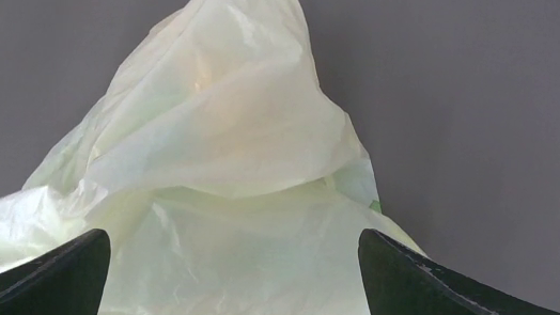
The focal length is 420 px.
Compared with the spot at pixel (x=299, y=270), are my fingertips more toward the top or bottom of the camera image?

top

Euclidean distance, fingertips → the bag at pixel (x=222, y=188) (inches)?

approximately 3.2 inches

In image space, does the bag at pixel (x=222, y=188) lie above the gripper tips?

yes

